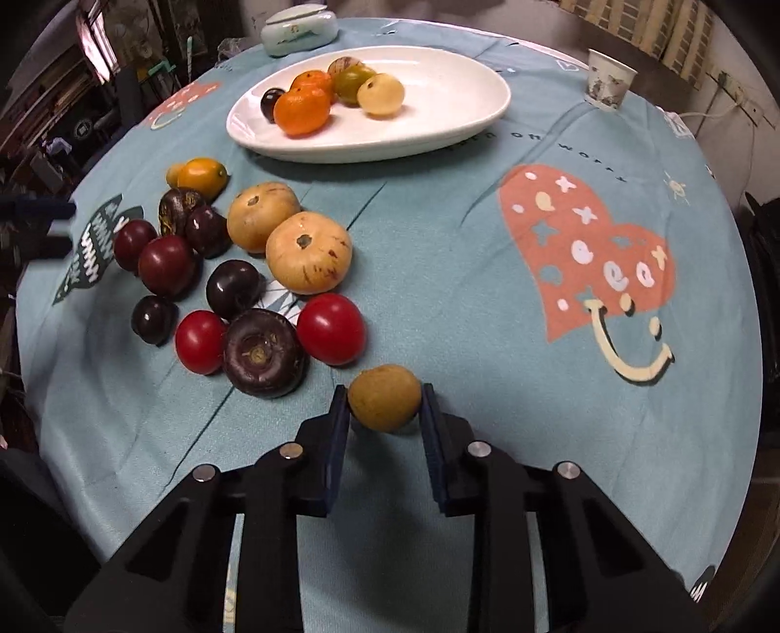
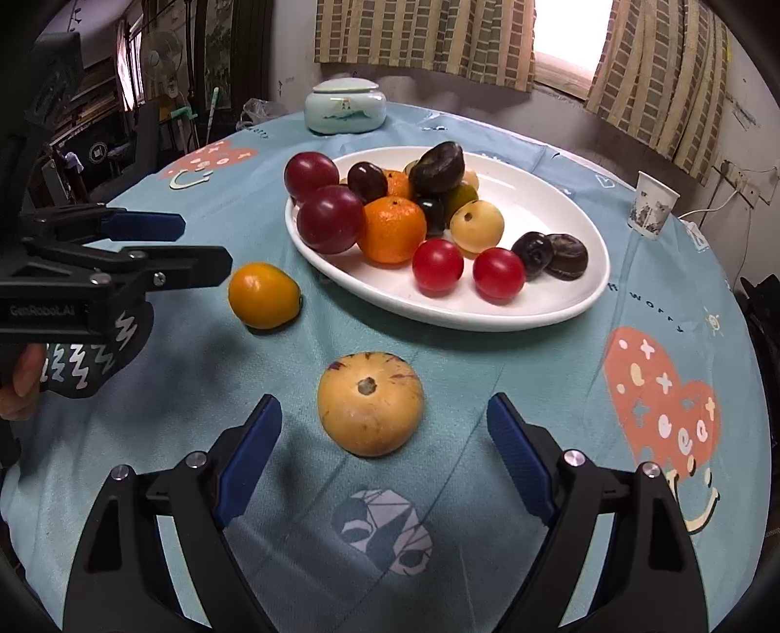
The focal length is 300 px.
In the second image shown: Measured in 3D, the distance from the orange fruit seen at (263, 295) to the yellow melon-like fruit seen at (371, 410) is 82 mm.
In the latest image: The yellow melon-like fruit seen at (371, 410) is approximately 44 mm in width.
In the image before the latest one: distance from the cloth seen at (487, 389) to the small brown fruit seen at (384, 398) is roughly 58 mm
